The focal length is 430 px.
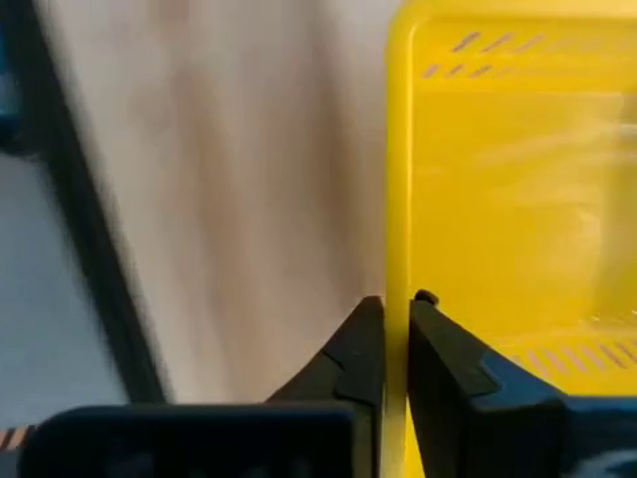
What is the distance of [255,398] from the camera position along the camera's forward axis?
18.7 cm

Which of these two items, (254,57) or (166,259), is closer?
(254,57)

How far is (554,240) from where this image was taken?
6.25 inches

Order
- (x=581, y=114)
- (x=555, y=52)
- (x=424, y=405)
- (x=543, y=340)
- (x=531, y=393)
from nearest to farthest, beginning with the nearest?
(x=531, y=393) → (x=424, y=405) → (x=555, y=52) → (x=581, y=114) → (x=543, y=340)

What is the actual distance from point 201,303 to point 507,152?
0.133m

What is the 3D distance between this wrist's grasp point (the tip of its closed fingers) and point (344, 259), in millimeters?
59

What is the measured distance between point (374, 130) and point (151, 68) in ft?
0.261

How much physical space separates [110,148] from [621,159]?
188 millimetres

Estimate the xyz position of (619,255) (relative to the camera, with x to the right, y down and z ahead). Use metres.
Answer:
(0.119, 0.007, 0.160)

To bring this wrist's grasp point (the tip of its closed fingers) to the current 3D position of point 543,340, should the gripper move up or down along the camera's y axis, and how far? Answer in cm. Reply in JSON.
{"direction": "down", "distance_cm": 2.2}

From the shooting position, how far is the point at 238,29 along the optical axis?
0.145m

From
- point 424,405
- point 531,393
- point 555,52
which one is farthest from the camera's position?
point 555,52

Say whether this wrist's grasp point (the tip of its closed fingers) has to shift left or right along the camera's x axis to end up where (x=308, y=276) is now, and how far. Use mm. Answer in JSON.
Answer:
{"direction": "left", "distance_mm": 22}

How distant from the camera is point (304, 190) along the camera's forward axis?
158mm

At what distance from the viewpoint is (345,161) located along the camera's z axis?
15.4cm

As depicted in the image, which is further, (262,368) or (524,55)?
(262,368)

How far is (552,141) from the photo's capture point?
148mm

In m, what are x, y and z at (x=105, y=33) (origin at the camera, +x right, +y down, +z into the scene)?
(-0.072, -0.069, 0.149)

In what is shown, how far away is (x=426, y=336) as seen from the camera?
0.079 metres

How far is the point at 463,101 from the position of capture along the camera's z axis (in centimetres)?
14.6

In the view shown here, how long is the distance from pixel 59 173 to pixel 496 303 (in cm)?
17.4

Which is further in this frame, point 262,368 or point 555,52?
point 262,368

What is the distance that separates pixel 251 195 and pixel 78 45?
0.250ft

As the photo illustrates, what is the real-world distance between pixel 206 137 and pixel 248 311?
70mm

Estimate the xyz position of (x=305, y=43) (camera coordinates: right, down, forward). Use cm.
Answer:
(-0.4, -6.6, 14.4)

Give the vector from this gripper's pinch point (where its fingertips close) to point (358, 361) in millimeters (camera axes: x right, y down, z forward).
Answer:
(-12, 1, -39)

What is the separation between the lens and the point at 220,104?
152mm
